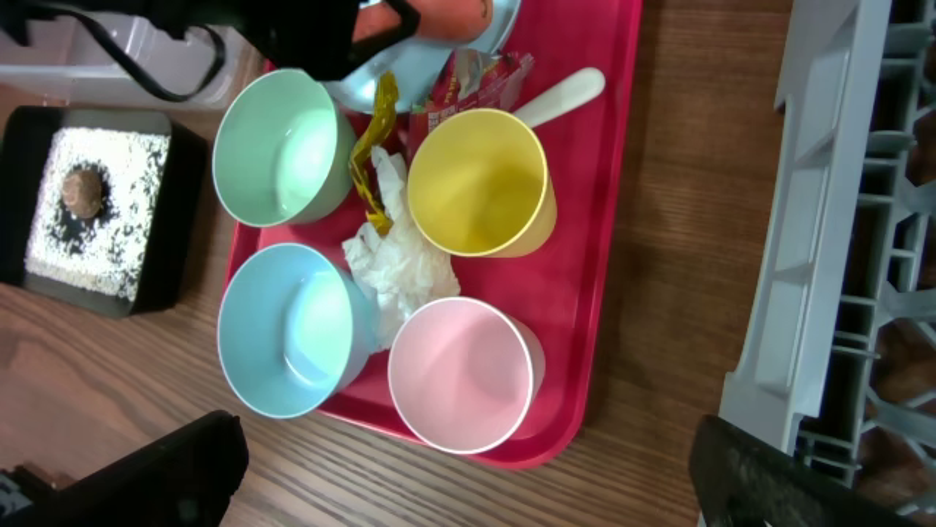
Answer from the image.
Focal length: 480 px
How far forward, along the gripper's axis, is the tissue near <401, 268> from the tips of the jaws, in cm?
19.2 cm
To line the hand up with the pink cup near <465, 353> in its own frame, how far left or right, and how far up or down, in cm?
right by 0.1 cm, then down by 10.8 cm
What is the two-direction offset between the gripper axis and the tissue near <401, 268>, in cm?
left by 3.9 cm, then down by 5.3 cm
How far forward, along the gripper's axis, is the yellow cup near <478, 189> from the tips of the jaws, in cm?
22.3 cm
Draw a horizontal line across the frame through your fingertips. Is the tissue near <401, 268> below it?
no
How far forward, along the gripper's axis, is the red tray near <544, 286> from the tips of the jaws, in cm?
20.1 cm
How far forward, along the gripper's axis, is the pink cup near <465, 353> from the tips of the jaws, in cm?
18.1 cm
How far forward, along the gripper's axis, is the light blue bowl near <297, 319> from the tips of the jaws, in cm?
25.1 cm
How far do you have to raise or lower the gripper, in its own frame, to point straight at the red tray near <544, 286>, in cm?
down by 7.0 cm
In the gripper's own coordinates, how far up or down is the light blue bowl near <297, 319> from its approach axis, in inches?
down by 5.0 in
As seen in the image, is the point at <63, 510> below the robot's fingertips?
yes
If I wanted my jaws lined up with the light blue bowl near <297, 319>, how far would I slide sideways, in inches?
left by 5.3 in
